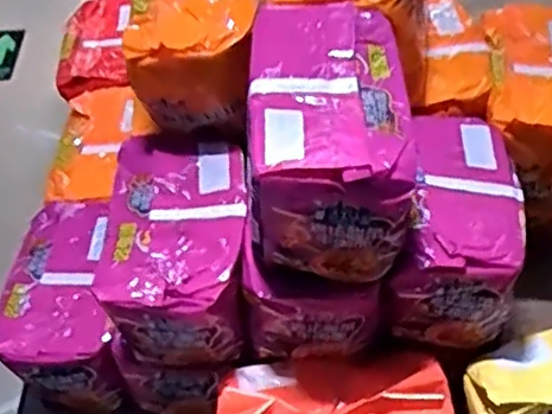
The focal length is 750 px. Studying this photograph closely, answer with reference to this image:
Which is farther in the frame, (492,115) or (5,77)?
(5,77)

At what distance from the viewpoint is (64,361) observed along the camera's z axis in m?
0.788

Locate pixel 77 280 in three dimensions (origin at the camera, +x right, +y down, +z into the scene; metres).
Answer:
(-0.226, 0.085, 0.869)

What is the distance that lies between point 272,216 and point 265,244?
0.052 meters

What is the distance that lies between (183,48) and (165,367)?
0.318 m

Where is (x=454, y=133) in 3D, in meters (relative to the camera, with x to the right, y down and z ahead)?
(0.186, -0.077, 0.773)

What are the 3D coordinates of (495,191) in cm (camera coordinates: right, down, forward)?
(21.5, -1.5, 71.9)

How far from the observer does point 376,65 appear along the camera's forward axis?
650 mm

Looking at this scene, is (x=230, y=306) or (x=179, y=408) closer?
(x=230, y=306)

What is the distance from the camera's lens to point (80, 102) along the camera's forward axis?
1.040 m

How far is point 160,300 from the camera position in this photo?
66.9 cm

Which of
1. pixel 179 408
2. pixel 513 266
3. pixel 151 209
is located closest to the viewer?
pixel 513 266

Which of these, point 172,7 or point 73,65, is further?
point 73,65

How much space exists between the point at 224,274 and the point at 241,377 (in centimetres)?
10.4

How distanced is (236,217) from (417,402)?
9.57 inches

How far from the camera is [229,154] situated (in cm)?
75.6

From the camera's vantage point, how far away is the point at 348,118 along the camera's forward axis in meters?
0.612

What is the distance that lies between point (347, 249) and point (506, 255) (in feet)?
0.484

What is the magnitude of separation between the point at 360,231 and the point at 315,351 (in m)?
0.169

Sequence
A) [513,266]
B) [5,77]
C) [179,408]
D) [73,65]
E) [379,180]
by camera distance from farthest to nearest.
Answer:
[5,77]
[73,65]
[179,408]
[513,266]
[379,180]

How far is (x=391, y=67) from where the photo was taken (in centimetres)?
65.2

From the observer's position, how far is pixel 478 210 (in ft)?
2.332

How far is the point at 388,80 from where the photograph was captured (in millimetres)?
639
